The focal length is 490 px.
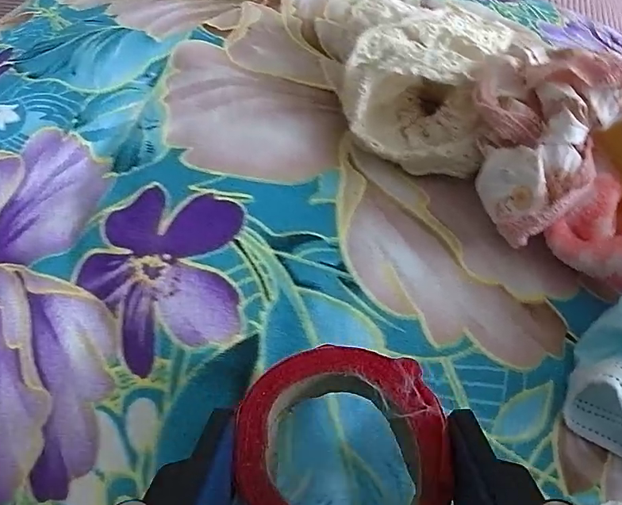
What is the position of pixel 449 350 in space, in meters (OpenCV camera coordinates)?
(0.045, 0.032, 0.153)

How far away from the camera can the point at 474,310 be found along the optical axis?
16.3 centimetres

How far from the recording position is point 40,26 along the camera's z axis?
267 mm

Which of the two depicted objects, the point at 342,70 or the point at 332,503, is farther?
the point at 342,70

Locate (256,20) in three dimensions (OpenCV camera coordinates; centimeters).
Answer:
(-3.3, -13.8, 26.5)

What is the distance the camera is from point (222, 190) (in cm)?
18.6

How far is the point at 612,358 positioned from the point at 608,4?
1.545 ft

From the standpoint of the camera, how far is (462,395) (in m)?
0.14

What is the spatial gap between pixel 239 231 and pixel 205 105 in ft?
0.25

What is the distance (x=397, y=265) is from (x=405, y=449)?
77 mm

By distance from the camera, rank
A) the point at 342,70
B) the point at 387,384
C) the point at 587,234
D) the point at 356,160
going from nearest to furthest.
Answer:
the point at 387,384 < the point at 587,234 < the point at 356,160 < the point at 342,70

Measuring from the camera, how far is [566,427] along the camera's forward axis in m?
0.14

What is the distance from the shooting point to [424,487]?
10.0 centimetres

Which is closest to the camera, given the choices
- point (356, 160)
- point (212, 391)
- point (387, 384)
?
point (387, 384)

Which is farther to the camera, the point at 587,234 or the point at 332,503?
the point at 587,234

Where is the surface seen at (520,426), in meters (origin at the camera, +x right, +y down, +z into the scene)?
(0.066, 0.054, 0.136)

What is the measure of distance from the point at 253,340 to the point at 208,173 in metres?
0.08

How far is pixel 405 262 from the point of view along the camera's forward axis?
0.570 ft

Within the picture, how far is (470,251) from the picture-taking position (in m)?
0.18

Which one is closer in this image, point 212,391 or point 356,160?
point 212,391

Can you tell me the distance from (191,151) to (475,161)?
0.384 feet

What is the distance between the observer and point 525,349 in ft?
0.51

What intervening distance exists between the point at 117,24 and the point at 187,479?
0.866 ft
